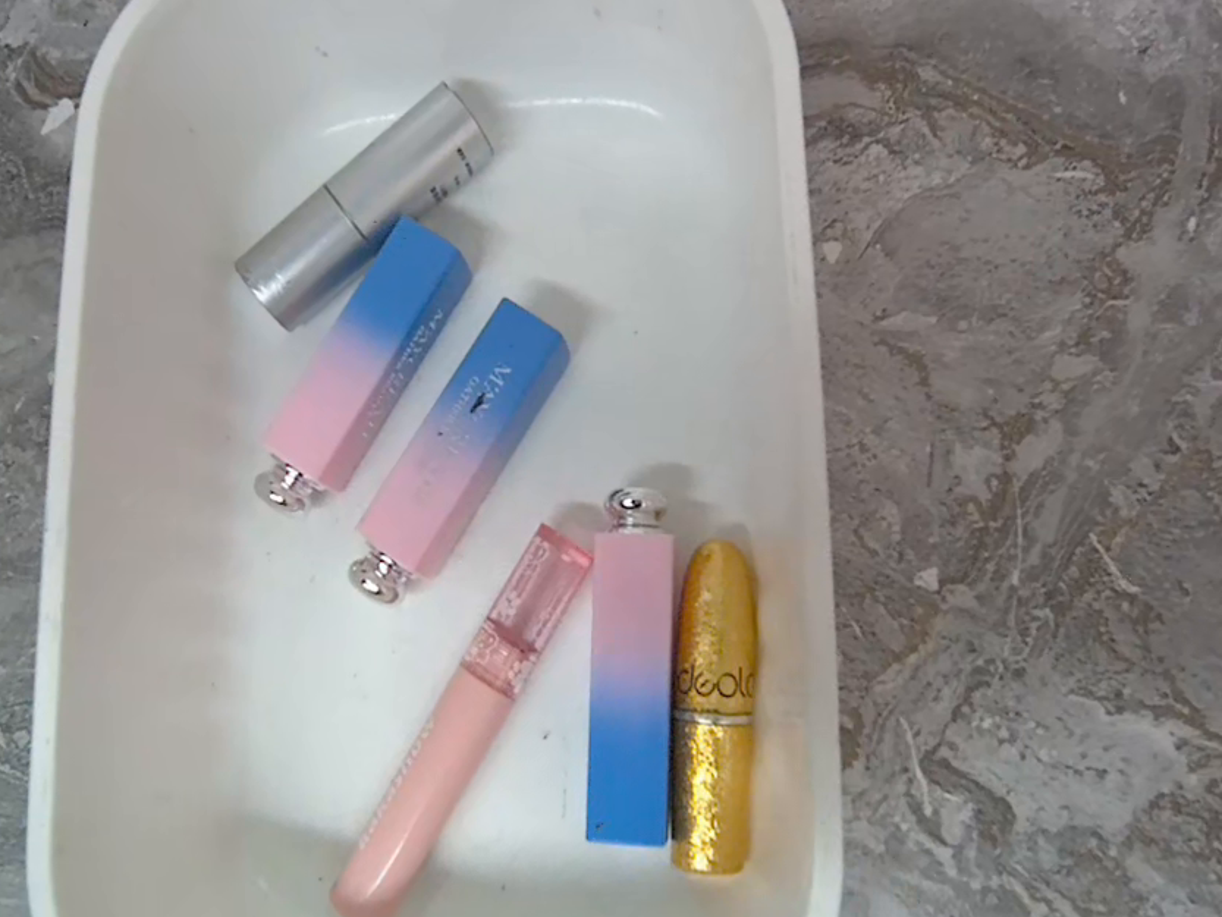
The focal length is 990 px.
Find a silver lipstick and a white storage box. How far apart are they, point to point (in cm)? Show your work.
Silver lipstick: at (373, 209), depth ≈ 26.8 cm
White storage box: at (295, 19), depth ≈ 25.6 cm
Gap across the image ≈ 4.6 cm
Depth gap = 26.8 − 25.6 = 1.2 cm
Total distance = √(gap across the image² + depth gap²) = √(4.6² + 1.2²) = 4.8 cm
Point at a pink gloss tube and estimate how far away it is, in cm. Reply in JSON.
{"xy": [464, 725], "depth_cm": 24.9}
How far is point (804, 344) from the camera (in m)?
0.201
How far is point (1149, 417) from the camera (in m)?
0.256
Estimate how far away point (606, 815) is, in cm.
23.5
